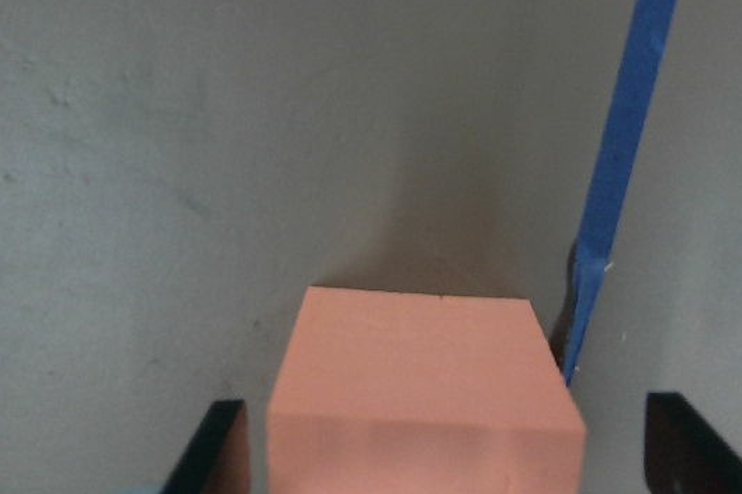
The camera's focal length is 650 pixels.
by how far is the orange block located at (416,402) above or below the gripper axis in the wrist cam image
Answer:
up: 1.6 cm
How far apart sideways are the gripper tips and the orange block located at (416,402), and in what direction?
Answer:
left: 0.7 cm
